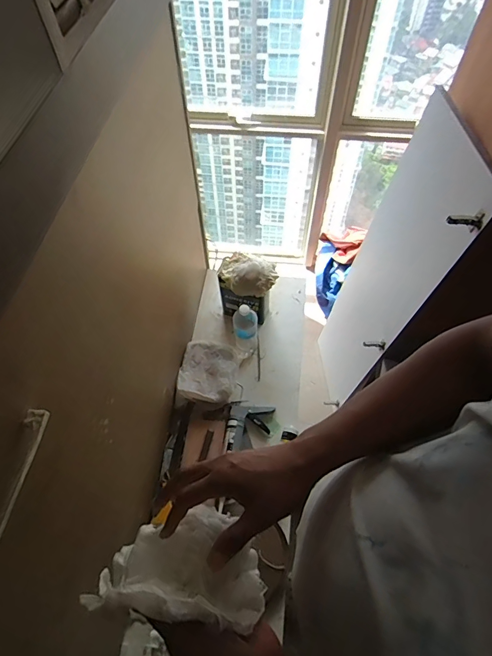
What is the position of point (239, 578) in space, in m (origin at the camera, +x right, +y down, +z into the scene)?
(-0.007, 0.266, 0.421)

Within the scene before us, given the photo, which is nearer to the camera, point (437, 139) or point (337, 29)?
point (437, 139)

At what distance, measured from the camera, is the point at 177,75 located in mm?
1009

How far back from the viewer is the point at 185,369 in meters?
1.301

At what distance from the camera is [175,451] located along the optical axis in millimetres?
1200

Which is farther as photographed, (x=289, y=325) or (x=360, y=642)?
(x=289, y=325)

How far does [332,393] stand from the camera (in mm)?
1947

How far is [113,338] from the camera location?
1.127 meters

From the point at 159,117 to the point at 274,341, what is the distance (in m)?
0.794

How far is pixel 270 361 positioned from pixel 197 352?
0.261m

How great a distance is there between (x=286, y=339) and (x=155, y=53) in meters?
0.943

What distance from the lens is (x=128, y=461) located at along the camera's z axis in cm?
104.8

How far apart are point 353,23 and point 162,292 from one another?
3.939 ft

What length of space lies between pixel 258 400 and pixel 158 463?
36.7 centimetres

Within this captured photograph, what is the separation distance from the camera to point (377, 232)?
4.831 ft

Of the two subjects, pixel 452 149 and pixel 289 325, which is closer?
pixel 452 149

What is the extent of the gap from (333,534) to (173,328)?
102.1 cm

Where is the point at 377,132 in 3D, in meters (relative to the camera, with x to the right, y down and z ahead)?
(0.596, -0.887, 1.795)

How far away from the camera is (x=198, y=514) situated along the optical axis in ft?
1.490

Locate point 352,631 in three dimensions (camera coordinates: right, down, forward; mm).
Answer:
(84, 240, 313)

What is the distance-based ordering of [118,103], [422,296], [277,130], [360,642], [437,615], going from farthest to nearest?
[277,130] > [422,296] > [118,103] > [360,642] > [437,615]

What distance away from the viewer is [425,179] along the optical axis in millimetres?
1194

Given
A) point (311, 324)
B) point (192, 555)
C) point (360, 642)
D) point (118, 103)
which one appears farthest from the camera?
point (311, 324)
